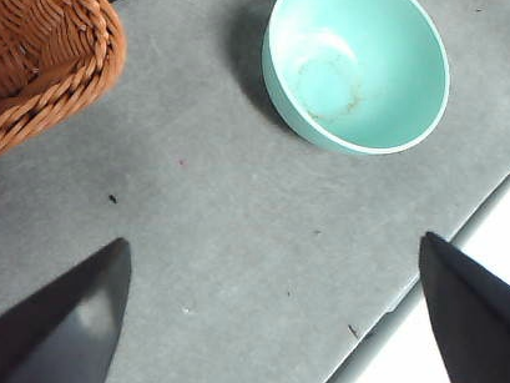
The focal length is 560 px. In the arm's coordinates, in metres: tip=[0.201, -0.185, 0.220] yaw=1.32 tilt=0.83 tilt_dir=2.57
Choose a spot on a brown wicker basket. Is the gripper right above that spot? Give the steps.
Brown wicker basket: pixel (28, 36)
Where the gripper would land: (155, 321)
Error right in the image ≈ -0.082 m
Error up in the image ≈ 0.137 m
Image right, in the arm's axes = (cos(yaw), sin(yaw)) = (cos(1.32), sin(1.32)) = (0.248, 0.969)
Image up, in the arm's axes = (-sin(yaw), cos(yaw)) = (-0.969, 0.248)
Move = error right × image right + error up × image up = -0.082 × (0.248, 0.969) + 0.137 × (-0.969, 0.248) = (-0.153, -0.045) m
Target = tip + move = (0.201, -0.185) + (-0.153, -0.045) = (0.048, -0.230) m
Distance to move = √((-0.153)² + (-0.045)²) = 0.159 m
Lined up (within 0.02 m)? 0.159 ≥ 0.02, so no
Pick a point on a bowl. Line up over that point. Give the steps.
Bowl: pixel (356, 64)
Where the gripper would land: (155, 321)
Error right in the image ≈ 0.120 m
Error up in the image ≈ 0.166 m
Image right, in the arm's axes = (cos(yaw), sin(yaw)) = (cos(1.32), sin(1.32)) = (0.248, 0.969)
Image up, in the arm's axes = (-sin(yaw), cos(yaw)) = (-0.969, 0.248)
Move = error right × image right + error up × image up = 0.120 × (0.248, 0.969) + 0.166 × (-0.969, 0.248) = (-0.131, 0.157) m
Target = tip + move = (0.201, -0.185) + (-0.131, 0.157) = (0.070, -0.028) m
Distance to move = √((-0.131)² + 0.157²) = 0.204 m
Lined up before moving (within 0.02 m)? 0.204 ≥ 0.02, so no
